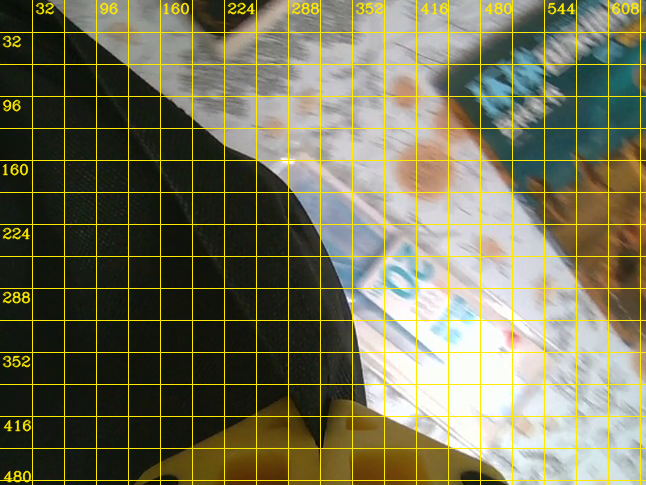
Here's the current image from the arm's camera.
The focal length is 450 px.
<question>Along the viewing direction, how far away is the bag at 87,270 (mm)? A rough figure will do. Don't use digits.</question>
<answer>one hundred fifty-seven millimetres</answer>
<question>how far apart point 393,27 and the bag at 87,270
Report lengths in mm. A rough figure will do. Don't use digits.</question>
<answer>two hundred sixty millimetres</answer>
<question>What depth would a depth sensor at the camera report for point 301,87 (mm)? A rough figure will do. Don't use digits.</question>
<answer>three hundred five millimetres</answer>
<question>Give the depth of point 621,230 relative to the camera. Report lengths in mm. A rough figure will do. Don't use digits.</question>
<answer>three hundred six millimetres</answer>
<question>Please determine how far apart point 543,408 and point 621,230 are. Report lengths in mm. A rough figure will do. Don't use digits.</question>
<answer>one hundred twenty-nine millimetres</answer>
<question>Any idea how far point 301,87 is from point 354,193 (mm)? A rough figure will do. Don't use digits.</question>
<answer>eighty millimetres</answer>
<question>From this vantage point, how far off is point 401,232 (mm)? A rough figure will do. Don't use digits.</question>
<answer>three hundred millimetres</answer>
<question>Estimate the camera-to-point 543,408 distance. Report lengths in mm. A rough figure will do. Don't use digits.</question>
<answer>two hundred ninety-five millimetres</answer>
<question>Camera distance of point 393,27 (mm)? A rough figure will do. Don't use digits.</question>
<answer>three hundred seventeen millimetres</answer>
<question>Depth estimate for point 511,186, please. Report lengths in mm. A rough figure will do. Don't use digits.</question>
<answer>three hundred eight millimetres</answer>
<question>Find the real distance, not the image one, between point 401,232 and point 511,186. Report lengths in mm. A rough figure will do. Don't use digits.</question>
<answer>eighty-two millimetres</answer>
